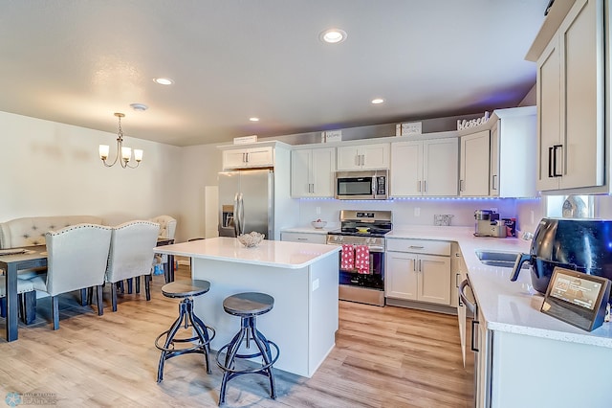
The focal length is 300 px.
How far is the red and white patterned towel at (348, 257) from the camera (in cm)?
380.1
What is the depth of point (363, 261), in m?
3.732
